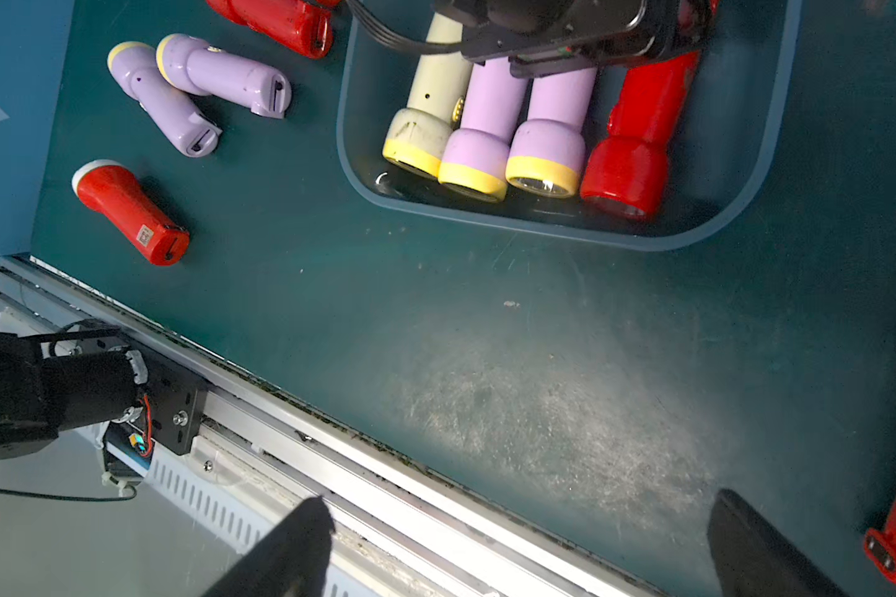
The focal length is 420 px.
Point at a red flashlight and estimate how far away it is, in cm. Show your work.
Position in the image: (108, 191)
Opposite edges: (83, 166), (183, 255)
Size in the image = sqrt((183 - 83)^2 + (255 - 166)^2) = 134 px
Real size ≈ 12.3 cm
Distance from the camera = focal length * real size / size in the image = 420 * 12.3 / 134 = 38.6 cm
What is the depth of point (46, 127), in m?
0.499
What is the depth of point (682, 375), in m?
0.252
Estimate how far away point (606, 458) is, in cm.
26.6
